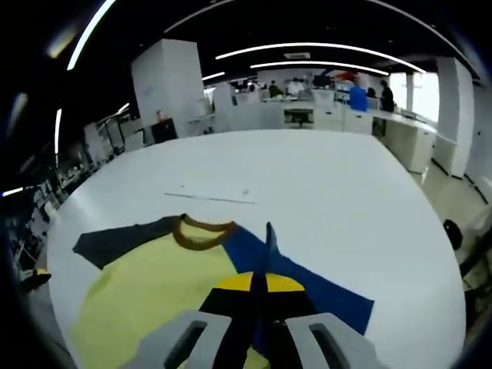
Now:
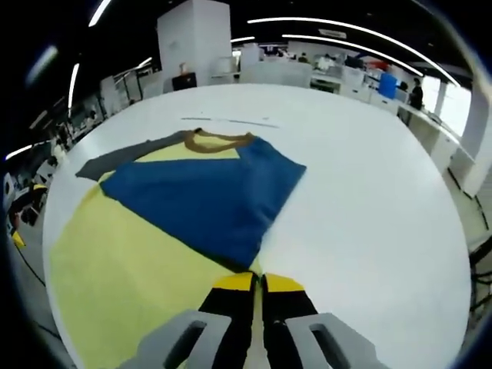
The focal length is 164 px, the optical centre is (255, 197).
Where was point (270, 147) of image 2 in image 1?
[255, 239]
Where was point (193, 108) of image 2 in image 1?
[174, 177]
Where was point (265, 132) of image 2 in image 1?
[247, 211]
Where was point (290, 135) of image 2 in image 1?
[273, 213]
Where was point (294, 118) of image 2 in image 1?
[273, 183]
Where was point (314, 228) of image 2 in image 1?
hidden
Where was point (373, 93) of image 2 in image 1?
[346, 109]
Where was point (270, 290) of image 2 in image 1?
on the gripper
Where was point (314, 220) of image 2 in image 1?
hidden
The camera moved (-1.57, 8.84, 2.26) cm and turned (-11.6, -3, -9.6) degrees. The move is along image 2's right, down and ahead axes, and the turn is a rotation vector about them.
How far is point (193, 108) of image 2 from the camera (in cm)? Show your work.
Match in image 1: (174, 177)
Lens distortion: too large to triangulate
Estimated depth ≈ 46.4 cm
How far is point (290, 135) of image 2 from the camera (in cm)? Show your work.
Match in image 1: (273, 213)
Lens distortion: too large to triangulate
Estimated depth ≈ 27.6 cm
